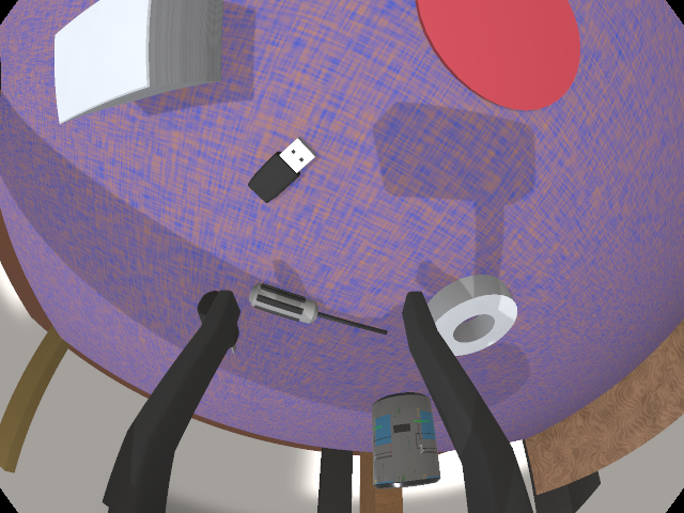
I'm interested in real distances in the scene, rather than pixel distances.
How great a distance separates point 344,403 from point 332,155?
0.935 feet

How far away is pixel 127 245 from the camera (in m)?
0.148

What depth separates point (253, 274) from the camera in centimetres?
15.8

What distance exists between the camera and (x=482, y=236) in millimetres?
136

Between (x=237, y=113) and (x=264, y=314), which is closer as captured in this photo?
(x=237, y=113)

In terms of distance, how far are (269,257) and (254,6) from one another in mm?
135

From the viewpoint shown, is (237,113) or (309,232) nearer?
(237,113)

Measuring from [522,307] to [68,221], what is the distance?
1.315ft

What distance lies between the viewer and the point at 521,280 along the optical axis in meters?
0.156

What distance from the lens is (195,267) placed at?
157 millimetres

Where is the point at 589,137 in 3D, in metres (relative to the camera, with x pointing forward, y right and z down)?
(0.090, 0.147, -0.071)

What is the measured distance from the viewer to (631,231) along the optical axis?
0.121 m

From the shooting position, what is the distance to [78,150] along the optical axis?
0.100 metres

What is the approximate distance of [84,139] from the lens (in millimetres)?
96

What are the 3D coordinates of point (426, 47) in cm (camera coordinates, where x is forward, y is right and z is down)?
(8.0, 3.6, -8.9)

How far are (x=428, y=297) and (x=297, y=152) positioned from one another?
12.3cm

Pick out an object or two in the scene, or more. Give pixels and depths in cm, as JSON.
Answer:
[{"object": "block", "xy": [149, 65], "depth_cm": 4.5}, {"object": "coaster", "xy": [506, 47], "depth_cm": 7.1}, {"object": "screwdriver", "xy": [294, 307], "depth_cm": 15.5}, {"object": "can", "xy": [404, 441], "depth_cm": 21.0}, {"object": "USB stick", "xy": [281, 170], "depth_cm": 11.0}]

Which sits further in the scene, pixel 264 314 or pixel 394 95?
pixel 264 314
